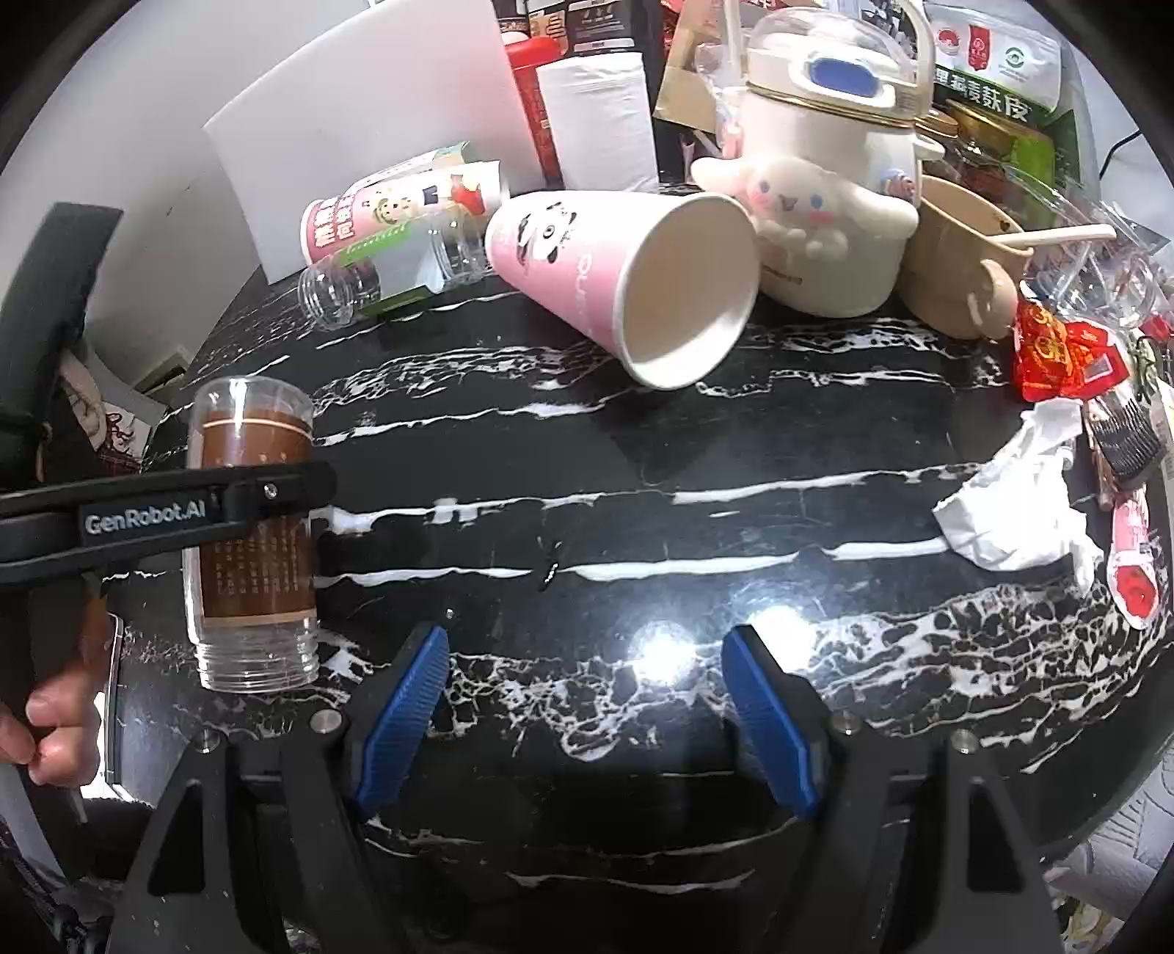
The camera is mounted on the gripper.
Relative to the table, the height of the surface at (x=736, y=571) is 0 cm.
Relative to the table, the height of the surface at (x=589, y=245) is 7 cm.
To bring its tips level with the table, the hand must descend 3 cm.
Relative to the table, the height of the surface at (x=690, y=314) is 2 cm.
